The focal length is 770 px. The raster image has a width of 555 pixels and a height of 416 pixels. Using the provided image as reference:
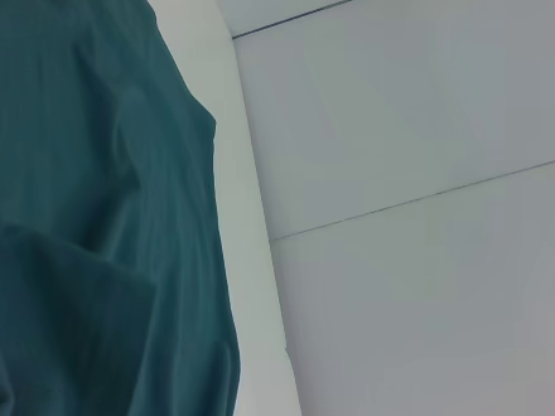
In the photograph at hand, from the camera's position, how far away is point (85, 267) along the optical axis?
306 millimetres

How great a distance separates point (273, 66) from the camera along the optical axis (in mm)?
1256

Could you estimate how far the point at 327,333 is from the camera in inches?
40.50

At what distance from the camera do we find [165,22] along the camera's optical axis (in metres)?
0.809

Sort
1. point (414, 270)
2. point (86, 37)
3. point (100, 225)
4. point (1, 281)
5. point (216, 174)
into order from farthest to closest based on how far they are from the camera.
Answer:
point (414, 270), point (216, 174), point (86, 37), point (100, 225), point (1, 281)

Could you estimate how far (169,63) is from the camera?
74.5cm

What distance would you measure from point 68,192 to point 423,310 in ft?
2.241

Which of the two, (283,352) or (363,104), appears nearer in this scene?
(283,352)

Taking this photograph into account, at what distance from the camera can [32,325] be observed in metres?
0.299

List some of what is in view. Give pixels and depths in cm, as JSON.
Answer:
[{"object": "pale panelled wall", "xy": [466, 214], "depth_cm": 106.0}]

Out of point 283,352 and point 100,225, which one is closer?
point 100,225

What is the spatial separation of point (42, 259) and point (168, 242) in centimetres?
27.4

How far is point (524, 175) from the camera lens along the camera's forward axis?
41.97 inches

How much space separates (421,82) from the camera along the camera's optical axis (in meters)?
1.173

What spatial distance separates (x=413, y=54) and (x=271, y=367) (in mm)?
579

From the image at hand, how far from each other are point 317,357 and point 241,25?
22.69 inches

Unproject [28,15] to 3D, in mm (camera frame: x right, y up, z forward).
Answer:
(-141, 109, 433)

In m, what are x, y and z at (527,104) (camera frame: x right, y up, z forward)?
(0.357, 0.149, 1.114)
